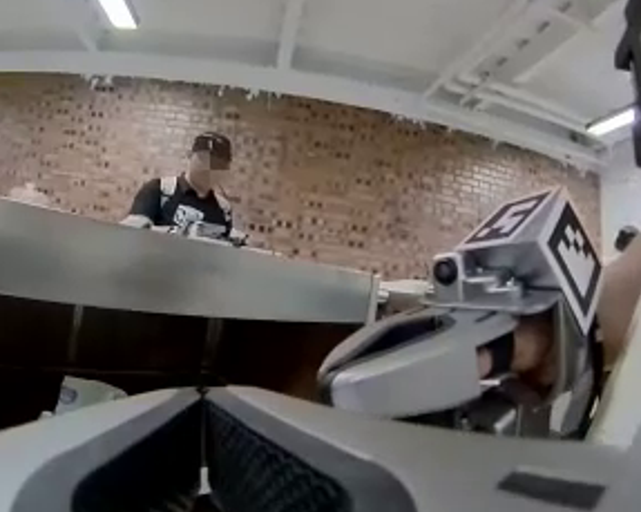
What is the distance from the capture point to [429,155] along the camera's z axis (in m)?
3.078

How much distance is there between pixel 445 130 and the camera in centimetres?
315.2

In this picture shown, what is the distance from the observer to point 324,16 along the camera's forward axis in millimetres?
2150

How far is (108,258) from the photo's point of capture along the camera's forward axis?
249 mm

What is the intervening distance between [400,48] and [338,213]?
138.7 centimetres

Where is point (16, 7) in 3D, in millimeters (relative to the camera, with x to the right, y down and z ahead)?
(-2244, -2061, 1502)

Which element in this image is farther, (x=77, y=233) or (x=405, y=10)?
(x=405, y=10)

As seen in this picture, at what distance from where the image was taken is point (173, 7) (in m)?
1.933

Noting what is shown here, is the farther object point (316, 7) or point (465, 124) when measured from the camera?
point (465, 124)

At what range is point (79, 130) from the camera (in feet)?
6.785

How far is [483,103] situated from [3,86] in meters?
4.416

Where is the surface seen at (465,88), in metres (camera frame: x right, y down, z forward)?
(1.356, -1.397, 2.889)

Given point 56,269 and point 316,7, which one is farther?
point 316,7

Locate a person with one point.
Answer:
[211,175]

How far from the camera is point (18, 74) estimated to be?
1.844 metres

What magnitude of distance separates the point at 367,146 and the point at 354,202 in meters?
0.498

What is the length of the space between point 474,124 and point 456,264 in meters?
3.473

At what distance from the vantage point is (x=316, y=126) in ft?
8.903
